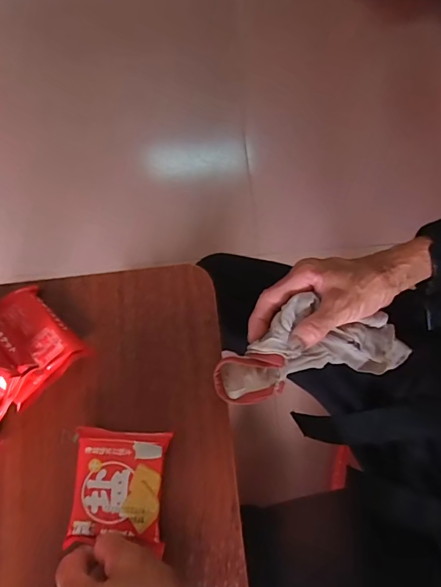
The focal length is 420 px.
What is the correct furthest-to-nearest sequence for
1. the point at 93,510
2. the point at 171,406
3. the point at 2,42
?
the point at 2,42, the point at 171,406, the point at 93,510

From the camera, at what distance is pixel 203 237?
229.9cm

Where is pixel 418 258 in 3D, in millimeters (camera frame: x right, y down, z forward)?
(166, -29, 356)

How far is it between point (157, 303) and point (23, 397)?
5.62 inches

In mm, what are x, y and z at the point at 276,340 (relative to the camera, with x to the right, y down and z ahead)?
(47, 40, 358)

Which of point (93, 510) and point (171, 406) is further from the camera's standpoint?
point (171, 406)

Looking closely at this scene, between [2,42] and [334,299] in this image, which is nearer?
[334,299]

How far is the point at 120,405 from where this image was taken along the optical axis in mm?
379

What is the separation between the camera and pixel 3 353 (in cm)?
33.8

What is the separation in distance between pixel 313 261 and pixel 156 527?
0.836ft

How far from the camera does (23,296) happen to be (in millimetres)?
388

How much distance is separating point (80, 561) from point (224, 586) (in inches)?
4.61

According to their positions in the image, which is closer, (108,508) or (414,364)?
(108,508)

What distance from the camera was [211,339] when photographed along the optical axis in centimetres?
38.8

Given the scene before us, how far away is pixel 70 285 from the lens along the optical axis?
1.335 ft

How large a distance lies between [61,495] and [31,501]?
0.02 m

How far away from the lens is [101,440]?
1.152 ft

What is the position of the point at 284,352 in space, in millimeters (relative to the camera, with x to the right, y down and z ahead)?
(55, 50, 360)

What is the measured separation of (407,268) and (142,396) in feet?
0.84

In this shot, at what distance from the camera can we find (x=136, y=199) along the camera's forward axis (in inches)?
80.86

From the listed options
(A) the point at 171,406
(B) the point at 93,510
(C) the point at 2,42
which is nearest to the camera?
(B) the point at 93,510

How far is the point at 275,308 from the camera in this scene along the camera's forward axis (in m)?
0.38

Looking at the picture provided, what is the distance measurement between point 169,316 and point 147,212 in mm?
1790
